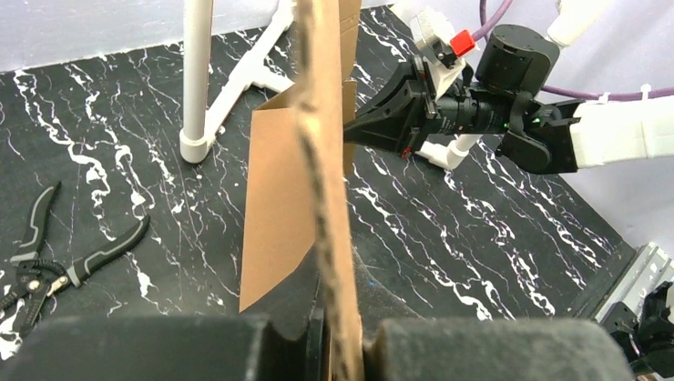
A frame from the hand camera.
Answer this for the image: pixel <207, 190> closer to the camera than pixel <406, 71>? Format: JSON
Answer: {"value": false}
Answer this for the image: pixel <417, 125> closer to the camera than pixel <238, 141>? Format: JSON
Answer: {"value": true}
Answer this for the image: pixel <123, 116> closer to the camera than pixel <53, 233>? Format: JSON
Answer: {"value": false}
